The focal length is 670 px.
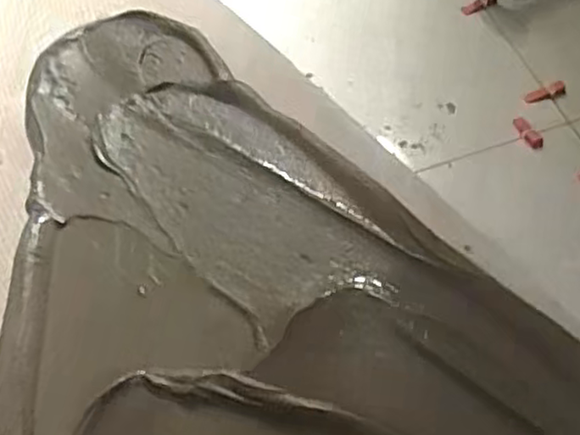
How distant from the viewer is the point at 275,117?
711mm

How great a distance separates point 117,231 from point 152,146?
10.7cm

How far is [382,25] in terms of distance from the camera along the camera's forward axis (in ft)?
4.648

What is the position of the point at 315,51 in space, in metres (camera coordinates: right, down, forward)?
(0.059, -0.344, 1.439)

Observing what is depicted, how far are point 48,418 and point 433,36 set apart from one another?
3.501 feet

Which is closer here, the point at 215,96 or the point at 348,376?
the point at 348,376

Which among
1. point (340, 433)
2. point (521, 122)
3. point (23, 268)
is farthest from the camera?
point (521, 122)

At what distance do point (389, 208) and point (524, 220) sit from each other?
0.476 metres

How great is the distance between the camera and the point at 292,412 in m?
0.500

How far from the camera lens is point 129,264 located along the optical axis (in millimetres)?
617

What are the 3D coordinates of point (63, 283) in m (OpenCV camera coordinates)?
(-0.191, 0.058, 0.608)

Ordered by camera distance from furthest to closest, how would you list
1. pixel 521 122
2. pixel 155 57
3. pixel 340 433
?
1. pixel 521 122
2. pixel 155 57
3. pixel 340 433

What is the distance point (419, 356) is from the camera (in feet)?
1.674

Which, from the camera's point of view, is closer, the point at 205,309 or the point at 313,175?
the point at 205,309

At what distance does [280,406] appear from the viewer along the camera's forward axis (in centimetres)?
50.5

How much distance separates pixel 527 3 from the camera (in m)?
1.367

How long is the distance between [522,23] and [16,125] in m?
0.977

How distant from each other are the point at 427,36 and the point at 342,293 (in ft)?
3.037

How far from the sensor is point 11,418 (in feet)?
1.772

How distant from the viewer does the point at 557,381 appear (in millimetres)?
464

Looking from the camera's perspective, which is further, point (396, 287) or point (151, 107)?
point (151, 107)

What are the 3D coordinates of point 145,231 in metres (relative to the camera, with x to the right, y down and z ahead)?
(-0.129, 0.014, 0.640)

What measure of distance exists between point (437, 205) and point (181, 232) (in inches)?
9.31
